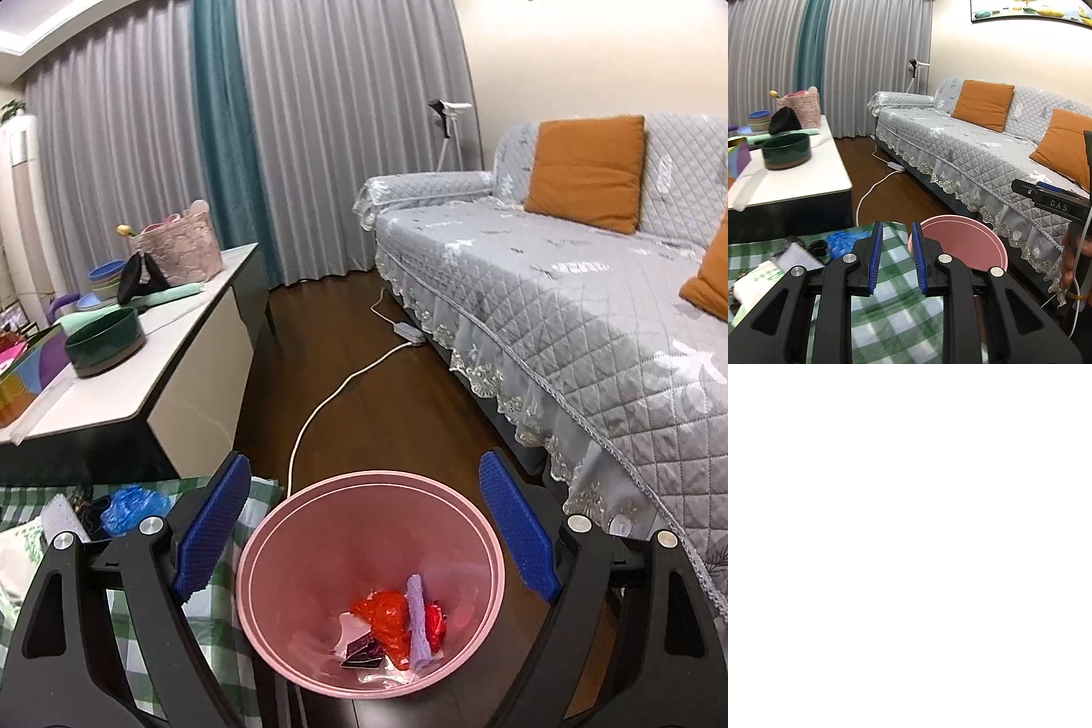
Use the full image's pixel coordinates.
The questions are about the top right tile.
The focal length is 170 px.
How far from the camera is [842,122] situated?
6.399 feet

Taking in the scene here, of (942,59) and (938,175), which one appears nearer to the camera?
(938,175)

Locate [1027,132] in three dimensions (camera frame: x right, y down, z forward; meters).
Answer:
(0.841, -0.343, 0.983)

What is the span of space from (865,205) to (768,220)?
2.251ft

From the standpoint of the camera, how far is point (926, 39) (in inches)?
72.15

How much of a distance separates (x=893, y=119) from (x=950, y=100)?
2.374 ft

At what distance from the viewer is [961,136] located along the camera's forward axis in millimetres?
788

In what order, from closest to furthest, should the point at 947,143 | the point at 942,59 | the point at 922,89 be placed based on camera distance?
the point at 947,143 < the point at 942,59 < the point at 922,89

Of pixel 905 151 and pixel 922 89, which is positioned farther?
pixel 922 89

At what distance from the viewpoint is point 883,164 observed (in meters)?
1.442

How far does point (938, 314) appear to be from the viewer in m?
0.202

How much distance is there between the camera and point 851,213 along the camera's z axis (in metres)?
0.337

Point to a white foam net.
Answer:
(796, 256)

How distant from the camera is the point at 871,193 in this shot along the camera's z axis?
3.401ft

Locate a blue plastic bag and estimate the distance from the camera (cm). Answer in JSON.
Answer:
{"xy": [844, 241], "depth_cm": 26.8}

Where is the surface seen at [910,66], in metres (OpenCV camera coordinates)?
(0.032, -1.533, 1.930)

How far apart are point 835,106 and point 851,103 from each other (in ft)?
0.646

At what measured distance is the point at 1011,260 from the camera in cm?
56.4

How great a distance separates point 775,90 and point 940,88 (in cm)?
190.7
